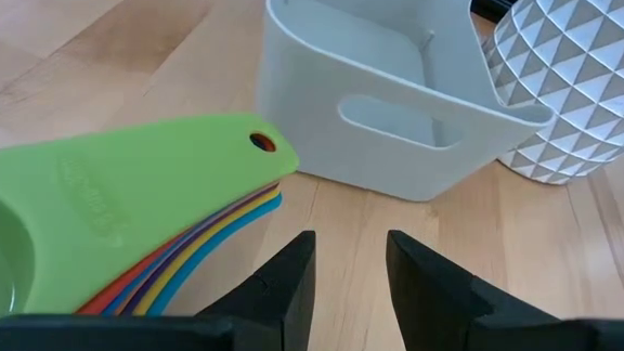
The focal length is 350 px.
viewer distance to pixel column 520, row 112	17.5 centimeters.
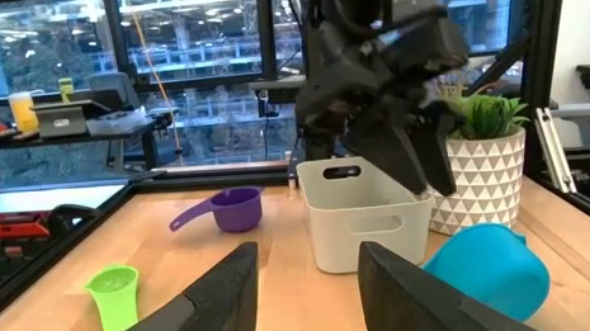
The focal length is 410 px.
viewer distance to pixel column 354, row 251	44.4 centimeters.
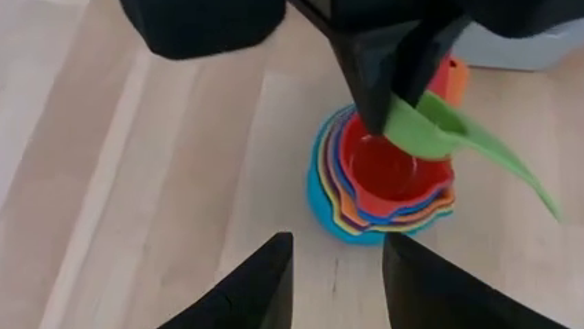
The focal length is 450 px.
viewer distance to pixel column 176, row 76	32.5 centimeters.
